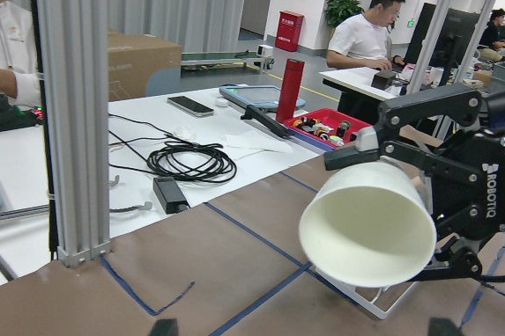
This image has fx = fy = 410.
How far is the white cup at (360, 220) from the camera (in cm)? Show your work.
Real size: about 9.4 cm
Edges: (336, 173), (393, 283)
Size in the image = sqrt((393 - 336)^2 + (283 - 173)^2) = 124 px
Depth = focal length * real size / size in the image = 410 * 9.4 / 124 = 31.1 cm
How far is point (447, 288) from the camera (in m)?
0.709
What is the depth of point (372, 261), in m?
0.313
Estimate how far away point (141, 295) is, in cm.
55.2
